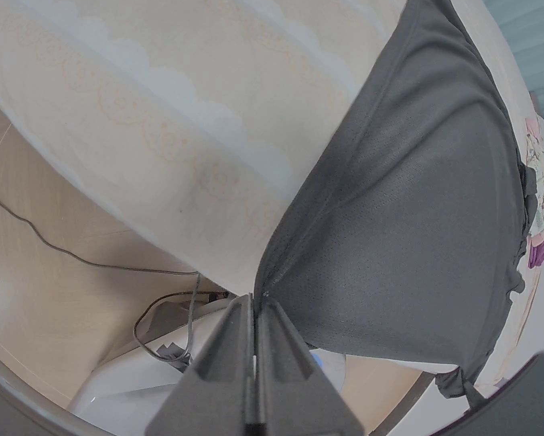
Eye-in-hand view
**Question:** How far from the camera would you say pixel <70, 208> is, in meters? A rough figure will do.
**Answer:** around 0.38 meters

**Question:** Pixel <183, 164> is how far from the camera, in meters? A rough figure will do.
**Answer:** around 0.08 meters

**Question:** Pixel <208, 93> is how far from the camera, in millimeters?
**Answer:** around 81 millimeters

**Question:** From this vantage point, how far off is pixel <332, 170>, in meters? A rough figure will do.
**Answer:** around 0.11 meters

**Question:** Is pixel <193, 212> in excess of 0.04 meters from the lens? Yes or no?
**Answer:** yes

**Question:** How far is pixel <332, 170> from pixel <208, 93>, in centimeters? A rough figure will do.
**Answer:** around 7 centimeters

